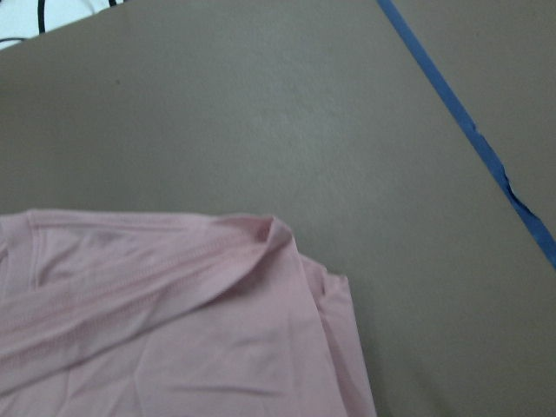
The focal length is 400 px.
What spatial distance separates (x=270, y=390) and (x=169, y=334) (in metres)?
0.07

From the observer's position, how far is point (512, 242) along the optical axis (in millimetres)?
242

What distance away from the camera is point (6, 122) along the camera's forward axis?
30.6 centimetres

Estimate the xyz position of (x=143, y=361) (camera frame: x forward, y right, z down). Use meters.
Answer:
(0.235, -0.079, 0.090)

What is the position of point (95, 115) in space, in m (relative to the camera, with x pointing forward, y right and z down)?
(0.302, -0.138, -0.069)

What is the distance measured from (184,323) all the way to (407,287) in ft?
0.44

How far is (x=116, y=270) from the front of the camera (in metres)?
0.26

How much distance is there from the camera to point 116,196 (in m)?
0.28

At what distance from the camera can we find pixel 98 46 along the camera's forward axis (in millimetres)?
326

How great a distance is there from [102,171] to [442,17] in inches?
10.95

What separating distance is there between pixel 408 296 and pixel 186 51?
0.800ft

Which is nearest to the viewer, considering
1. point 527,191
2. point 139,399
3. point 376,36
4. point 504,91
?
point 139,399

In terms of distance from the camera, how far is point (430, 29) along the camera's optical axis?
0.30m

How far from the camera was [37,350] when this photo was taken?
242mm

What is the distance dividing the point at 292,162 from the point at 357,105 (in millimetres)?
64

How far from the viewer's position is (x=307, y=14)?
320 millimetres

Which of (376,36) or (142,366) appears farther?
(376,36)

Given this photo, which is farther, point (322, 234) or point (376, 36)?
point (376, 36)

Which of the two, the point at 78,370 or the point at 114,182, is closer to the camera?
the point at 78,370

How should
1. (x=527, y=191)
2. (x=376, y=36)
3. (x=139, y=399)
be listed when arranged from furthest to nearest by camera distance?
1. (x=376, y=36)
2. (x=527, y=191)
3. (x=139, y=399)

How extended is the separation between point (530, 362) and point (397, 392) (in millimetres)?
75

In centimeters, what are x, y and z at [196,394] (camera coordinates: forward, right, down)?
(22.5, -4.6, 10.5)

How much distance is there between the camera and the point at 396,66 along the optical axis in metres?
0.29
